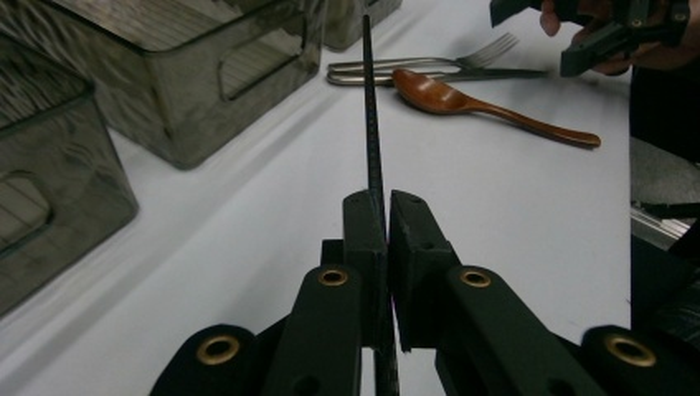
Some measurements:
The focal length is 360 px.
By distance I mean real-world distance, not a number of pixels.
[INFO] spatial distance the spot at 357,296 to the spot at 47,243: 15.5 cm
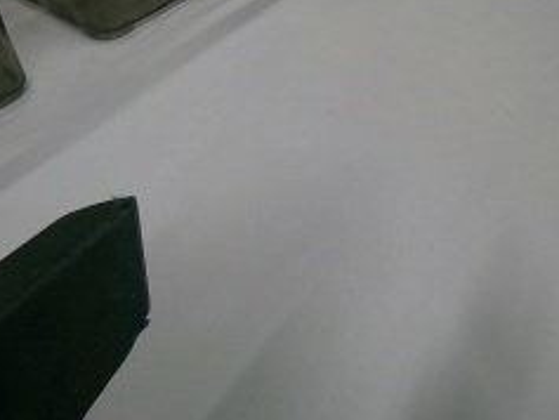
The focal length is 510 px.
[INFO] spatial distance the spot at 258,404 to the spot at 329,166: 7.9 cm
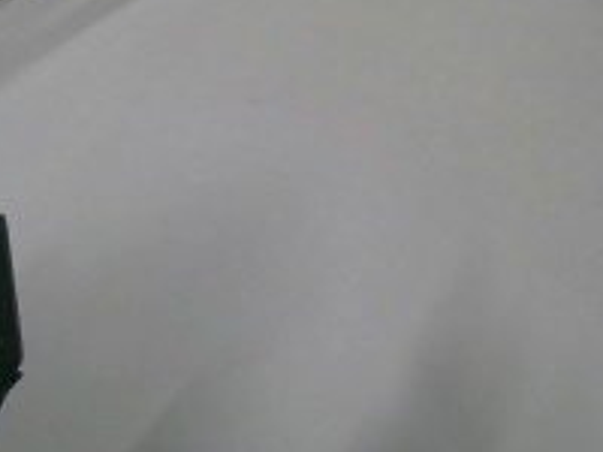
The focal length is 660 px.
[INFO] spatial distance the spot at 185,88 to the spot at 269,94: 2.5 cm
